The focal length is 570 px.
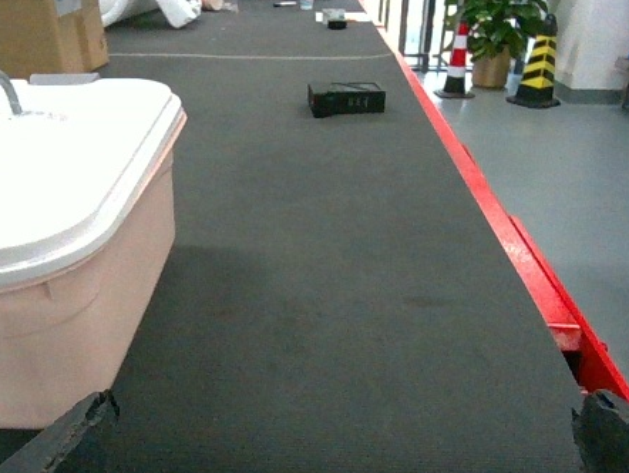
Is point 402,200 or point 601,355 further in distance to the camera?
point 402,200

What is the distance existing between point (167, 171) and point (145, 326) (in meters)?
0.137

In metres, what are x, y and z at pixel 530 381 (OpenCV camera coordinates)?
(0.164, 0.111, 0.435)

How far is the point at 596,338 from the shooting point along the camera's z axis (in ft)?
1.674

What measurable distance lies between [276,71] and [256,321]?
104.5 centimetres

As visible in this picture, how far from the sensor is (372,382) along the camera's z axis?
430 millimetres

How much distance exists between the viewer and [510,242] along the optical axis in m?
0.648

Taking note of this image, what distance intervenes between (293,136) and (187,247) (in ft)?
1.342

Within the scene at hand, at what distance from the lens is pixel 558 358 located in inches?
18.15

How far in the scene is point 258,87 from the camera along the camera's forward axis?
1.266m

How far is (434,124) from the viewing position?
1.043m

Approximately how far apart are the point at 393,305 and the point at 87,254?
0.974 feet

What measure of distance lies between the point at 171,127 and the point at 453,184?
0.437 metres

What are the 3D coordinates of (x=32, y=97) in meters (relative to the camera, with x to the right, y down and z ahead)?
(-0.248, -0.122, 0.503)

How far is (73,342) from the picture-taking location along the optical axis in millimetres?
335

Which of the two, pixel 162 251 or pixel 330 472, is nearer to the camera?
pixel 330 472

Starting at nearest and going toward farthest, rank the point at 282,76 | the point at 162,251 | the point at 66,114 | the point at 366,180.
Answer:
the point at 66,114
the point at 162,251
the point at 366,180
the point at 282,76

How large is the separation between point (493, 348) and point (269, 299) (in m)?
0.199

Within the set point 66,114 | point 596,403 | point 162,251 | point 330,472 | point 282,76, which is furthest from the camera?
point 282,76

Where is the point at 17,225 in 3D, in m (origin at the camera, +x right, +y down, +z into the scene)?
(-0.154, -0.006, 0.293)

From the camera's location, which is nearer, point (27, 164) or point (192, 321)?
point (27, 164)

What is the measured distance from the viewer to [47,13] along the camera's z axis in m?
1.197

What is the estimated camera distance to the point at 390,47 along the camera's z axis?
5.693 feet
